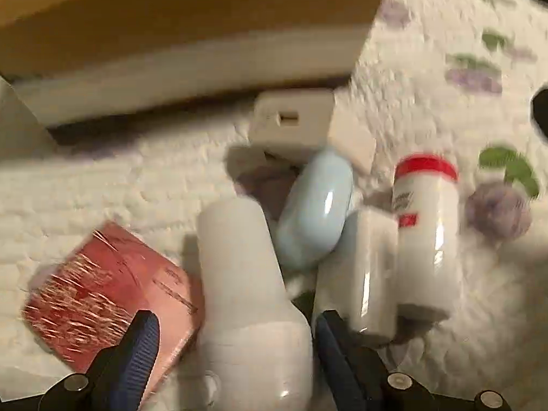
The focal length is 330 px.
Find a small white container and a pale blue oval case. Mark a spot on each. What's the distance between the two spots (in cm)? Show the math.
Small white container: at (367, 274), depth ≈ 11.9 cm
Pale blue oval case: at (316, 214), depth ≈ 12.7 cm
Offset in the image plane ≈ 2.9 cm
Depth offset = 12.7 - 11.9 = 0.8 cm
Distance = sqrt(offset in the image plane^2 + depth offset^2) = sqrt(2.9^2 + 0.8^2) = 3.0 cm
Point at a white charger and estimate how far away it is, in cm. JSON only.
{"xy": [291, 123], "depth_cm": 15.0}
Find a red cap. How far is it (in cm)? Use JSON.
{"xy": [427, 166], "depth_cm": 13.9}
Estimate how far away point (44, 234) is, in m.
0.156
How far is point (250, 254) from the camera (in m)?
0.126
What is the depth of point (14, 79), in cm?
13.5
